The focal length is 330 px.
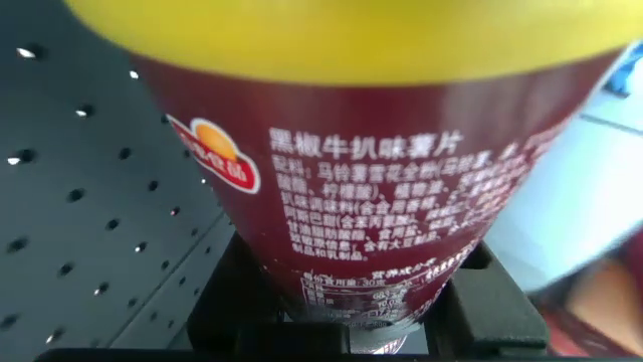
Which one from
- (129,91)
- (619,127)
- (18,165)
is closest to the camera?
(18,165)

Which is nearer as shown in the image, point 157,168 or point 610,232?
point 157,168

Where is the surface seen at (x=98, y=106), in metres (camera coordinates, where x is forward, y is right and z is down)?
(0.122, -0.084, -0.030)

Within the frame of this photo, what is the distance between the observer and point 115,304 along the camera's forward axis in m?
0.16

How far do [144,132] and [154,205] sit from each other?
0.04 meters

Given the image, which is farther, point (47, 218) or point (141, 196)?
point (141, 196)

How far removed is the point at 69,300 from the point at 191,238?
0.216ft

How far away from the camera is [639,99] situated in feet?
1.15

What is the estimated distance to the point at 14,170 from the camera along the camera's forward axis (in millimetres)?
107

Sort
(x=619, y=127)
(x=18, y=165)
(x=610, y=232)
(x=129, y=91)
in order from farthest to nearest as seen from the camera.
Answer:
1. (x=619, y=127)
2. (x=610, y=232)
3. (x=129, y=91)
4. (x=18, y=165)

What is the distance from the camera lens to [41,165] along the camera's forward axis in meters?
0.11

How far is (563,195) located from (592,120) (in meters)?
0.12

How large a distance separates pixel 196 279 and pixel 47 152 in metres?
0.13

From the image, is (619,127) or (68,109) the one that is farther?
(619,127)

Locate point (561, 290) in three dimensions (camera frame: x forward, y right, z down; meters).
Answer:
(0.179, 0.133, 0.058)

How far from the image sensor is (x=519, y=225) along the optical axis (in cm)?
26.2

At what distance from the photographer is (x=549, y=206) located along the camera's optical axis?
272 millimetres

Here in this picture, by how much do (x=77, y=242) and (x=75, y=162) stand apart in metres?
0.04

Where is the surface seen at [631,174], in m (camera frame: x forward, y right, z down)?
(0.288, 0.276, -0.010)

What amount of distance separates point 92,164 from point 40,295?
0.06 m

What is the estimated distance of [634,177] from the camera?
28.5 centimetres

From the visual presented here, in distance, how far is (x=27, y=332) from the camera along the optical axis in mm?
132

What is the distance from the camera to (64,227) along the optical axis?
5.05 inches
